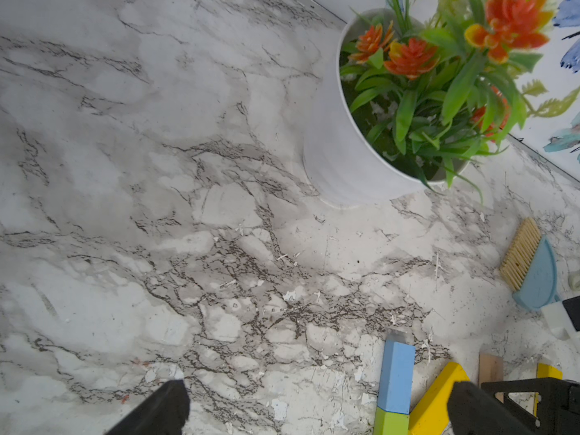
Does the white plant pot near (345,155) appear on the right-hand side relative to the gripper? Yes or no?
yes

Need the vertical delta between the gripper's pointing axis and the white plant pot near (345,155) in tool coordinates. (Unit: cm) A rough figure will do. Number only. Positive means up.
5

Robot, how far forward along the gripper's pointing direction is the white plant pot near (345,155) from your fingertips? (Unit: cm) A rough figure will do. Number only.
14

